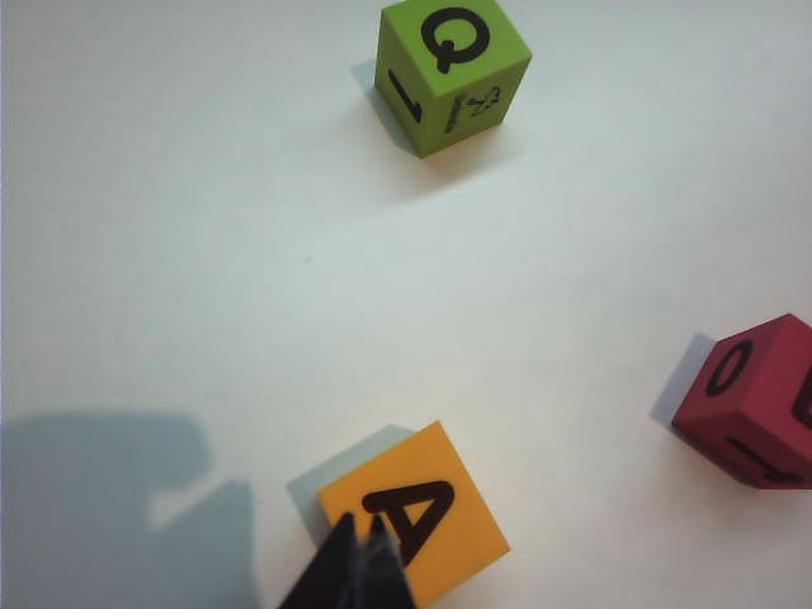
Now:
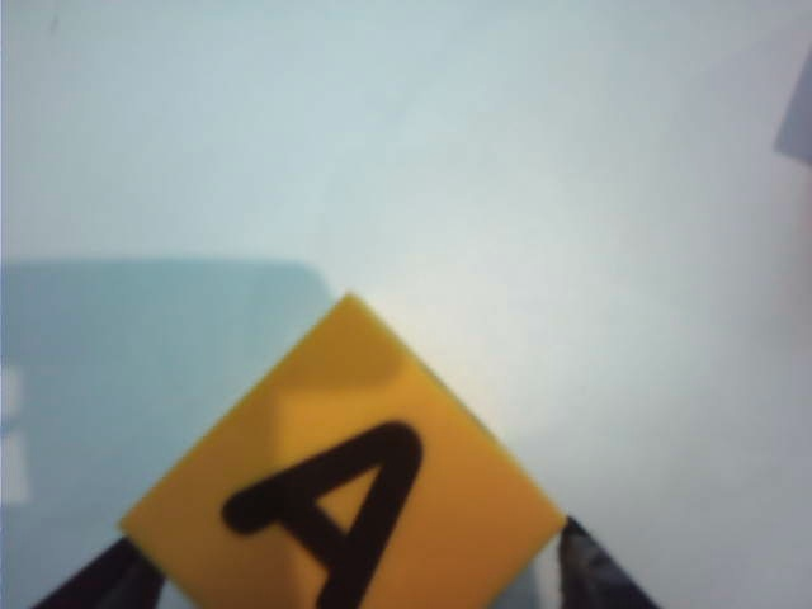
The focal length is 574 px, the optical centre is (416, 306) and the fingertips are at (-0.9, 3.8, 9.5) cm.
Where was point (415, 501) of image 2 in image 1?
[447, 520]
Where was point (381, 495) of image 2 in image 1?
[432, 512]
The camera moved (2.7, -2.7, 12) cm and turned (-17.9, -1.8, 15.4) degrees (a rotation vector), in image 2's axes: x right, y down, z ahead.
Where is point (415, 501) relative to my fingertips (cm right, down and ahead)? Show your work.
Match in image 1: (447, 520)
Lens distortion: small
With the camera's turn undone = (447, 520) rotated by (17.9, 1.8, -15.4) degrees = (492, 317)
Parallax in y = 317 - 501 = -184 px
Pixels from centre = 317 - 306 = 11 px
Depth = (focal length * move down - pixels from centre * move ahead) / parallax = (574 * (-2.7) - 11 * 12) / (-184) = (-1549.8 - 132) / (-184) = -1681.8 / (-184) = 9.1 cm
Right of the camera = (x - centre x) * depth / focal length = (415 - 416) * 9.1 / 574 = 0.0 cm
Down from the camera = (y - centre y) * depth / focal length = (501 - 306) * 9.1 / 574 = 3.1 cm
From the fingertips = (right, down, depth) - fingertips = (0.0, 3.1, 9.1) - (-0.9, 3.8, 9.5) = (0.9, -0.7, -0.4) cm
Would closing now pinch that exact spot? yes
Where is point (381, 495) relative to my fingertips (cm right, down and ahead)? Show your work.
Match in image 1: (432, 512)
Lens distortion: small
With the camera's turn undone = (432, 512) rotated by (17.9, 1.8, -15.4) degrees = (477, 314)
Parallax in y = 314 - 495 = -181 px
Pixels from centre = 314 - 306 = 8 px
Depth = (focal length * move down - pixels from centre * move ahead) / parallax = (574 * (-2.7) - 8 * 12) / (-181) = (-1549.8 - 96) / (-181) = -1645.8 / (-181) = 9.1 cm
Right of the camera = (x - centre x) * depth / focal length = (381 - 416) * 9.1 / 574 = -0.6 cm
Down from the camera = (y - centre y) * depth / focal length = (495 - 306) * 9.1 / 574 = 3.0 cm
From the fingertips = (right, down, depth) - fingertips = (-0.6, 3.0, 9.1) - (-0.9, 3.8, 9.5) = (0.3, -0.8, -0.4) cm
Would closing now pinch that exact spot? yes
